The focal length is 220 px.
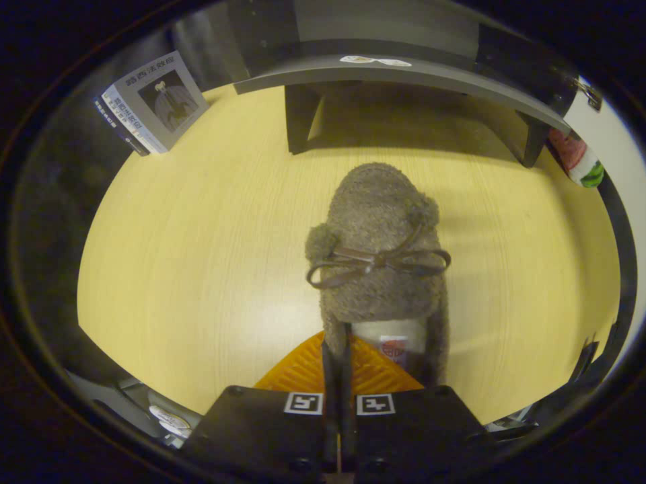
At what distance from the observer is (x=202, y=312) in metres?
0.178

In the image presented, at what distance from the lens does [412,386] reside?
0.238ft

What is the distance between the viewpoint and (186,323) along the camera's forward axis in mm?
174

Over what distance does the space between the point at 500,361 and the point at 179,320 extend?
0.317 m

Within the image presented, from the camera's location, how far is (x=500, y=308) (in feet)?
0.474

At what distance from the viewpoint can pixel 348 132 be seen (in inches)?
9.80

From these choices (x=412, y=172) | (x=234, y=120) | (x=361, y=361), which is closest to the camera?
(x=361, y=361)

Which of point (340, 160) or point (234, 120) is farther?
point (234, 120)

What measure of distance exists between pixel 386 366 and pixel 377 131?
0.285 metres

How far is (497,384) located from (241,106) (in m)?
0.592

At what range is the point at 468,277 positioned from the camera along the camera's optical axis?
0.160 metres

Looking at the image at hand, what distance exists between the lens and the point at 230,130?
0.286m

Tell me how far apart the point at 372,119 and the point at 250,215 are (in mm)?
215

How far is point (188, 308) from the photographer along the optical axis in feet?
0.589

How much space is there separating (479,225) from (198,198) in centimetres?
31.3

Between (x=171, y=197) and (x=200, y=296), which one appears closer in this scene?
(x=200, y=296)

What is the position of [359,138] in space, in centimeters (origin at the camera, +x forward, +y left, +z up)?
(24.4, -4.2, 14.9)

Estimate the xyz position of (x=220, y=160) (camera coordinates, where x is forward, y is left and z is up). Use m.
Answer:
(0.256, 0.140, 0.126)

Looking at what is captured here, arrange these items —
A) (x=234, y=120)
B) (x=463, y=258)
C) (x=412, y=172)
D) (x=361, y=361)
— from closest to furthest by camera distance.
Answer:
(x=361, y=361), (x=463, y=258), (x=412, y=172), (x=234, y=120)

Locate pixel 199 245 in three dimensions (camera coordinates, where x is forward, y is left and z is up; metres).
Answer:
(0.206, 0.130, -0.003)

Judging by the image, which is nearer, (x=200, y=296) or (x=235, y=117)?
(x=200, y=296)

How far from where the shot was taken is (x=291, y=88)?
0.160 metres

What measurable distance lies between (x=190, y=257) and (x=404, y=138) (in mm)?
293
